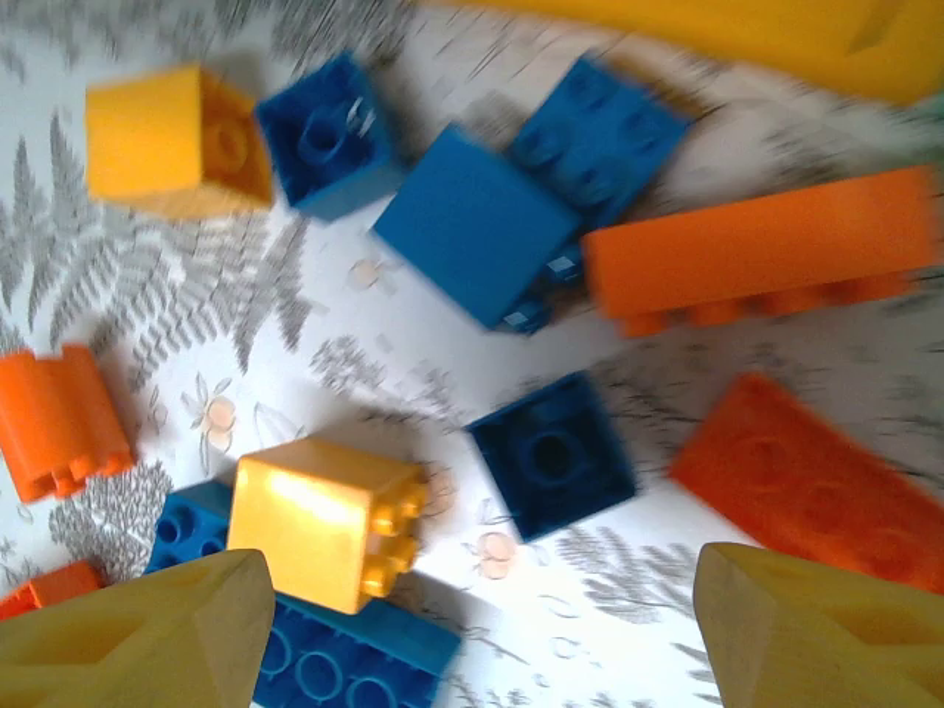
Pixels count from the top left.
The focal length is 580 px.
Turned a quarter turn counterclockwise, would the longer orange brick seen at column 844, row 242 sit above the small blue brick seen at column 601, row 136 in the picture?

yes

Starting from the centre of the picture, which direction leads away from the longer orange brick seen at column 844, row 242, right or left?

left

